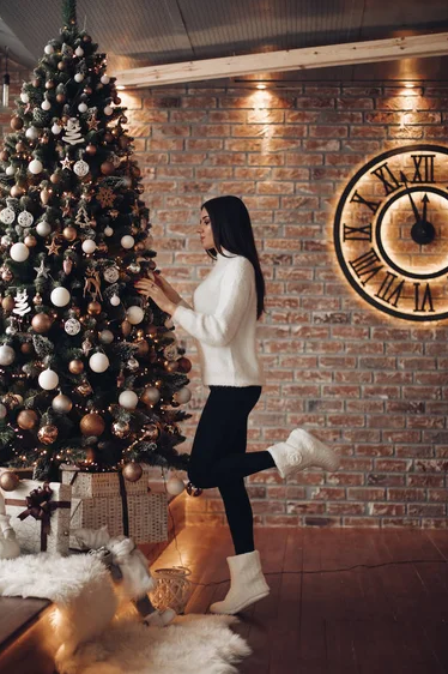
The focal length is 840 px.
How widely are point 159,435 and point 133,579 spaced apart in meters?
0.56

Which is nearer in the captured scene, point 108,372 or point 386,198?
point 108,372

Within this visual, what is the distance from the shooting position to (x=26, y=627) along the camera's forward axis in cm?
211

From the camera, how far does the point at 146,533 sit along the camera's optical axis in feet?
9.48

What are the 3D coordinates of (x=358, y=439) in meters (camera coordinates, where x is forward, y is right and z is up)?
(4.64, 0.75, -0.57)

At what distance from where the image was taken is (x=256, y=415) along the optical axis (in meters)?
4.67

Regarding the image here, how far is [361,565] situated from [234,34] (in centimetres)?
255

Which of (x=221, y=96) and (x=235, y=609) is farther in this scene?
(x=221, y=96)

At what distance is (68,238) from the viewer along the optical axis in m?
2.80

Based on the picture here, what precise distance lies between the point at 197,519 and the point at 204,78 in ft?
7.76

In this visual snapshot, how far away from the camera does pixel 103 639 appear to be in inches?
100

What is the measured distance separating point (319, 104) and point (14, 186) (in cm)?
235

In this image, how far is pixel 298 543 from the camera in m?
4.19

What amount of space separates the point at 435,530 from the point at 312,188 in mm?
1997

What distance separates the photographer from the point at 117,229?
294 centimetres

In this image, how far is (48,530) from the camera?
8.51 ft

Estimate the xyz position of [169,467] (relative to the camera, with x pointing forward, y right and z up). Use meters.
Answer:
(3.02, -0.20, -0.47)

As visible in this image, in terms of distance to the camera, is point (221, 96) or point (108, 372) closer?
point (108, 372)

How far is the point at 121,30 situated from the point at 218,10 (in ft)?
1.69

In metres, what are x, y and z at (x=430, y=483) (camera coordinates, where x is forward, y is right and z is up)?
(4.62, 1.14, -0.81)

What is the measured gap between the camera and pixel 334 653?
101 inches
